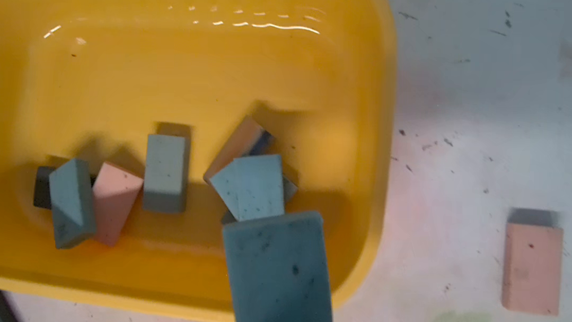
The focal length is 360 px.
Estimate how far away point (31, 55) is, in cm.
24.0
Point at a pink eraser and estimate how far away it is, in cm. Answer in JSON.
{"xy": [118, 185], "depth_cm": 21.9}
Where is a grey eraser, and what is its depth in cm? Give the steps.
Position in the image: (164, 198)
Edges: (145, 172), (187, 175)
Size in pixels = √((187 - 145)² + (175 - 172)²) = 42 px
Real size ≈ 2.6 cm
Distance from the camera = focal length · real size / size in pixels = 360 · 2.6 / 42 = 22.3 cm
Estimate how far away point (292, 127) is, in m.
0.221
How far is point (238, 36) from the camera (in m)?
0.228
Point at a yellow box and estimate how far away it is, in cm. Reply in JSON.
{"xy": [79, 39], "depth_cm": 24.2}
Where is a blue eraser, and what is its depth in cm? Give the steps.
Position in the image: (277, 264)
Edges: (235, 321), (330, 307)
Size in pixels = √((330 - 235)² + (321 - 307)²) = 96 px
Real size ≈ 2.3 cm
Distance from the camera = focal length · real size / size in pixels = 360 · 2.3 / 96 = 8.6 cm
